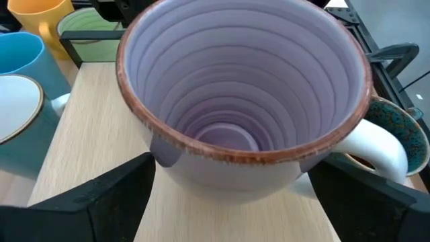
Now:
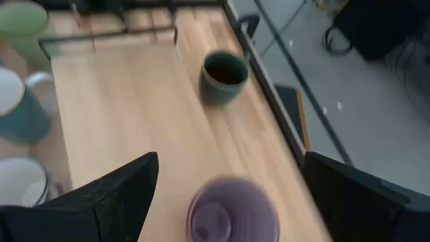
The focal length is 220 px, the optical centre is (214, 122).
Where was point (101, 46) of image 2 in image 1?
hidden
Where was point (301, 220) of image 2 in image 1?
out of view
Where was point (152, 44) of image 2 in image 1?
hidden
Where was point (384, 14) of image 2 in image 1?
out of view
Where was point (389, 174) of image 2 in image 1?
out of view
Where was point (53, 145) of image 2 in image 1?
hidden
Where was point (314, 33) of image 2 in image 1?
out of view
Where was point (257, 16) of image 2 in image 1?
[415, 48]
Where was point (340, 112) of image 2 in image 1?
out of view
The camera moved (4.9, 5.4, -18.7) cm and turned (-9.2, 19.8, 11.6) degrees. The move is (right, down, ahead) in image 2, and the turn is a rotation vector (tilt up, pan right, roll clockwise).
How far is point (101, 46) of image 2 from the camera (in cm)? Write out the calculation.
In image 1: hidden, so can't triangulate
Estimated depth ≈ 35.9 cm
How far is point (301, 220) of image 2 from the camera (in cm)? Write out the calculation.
In image 1: out of view, so can't triangulate
Estimated depth ≈ 46.6 cm
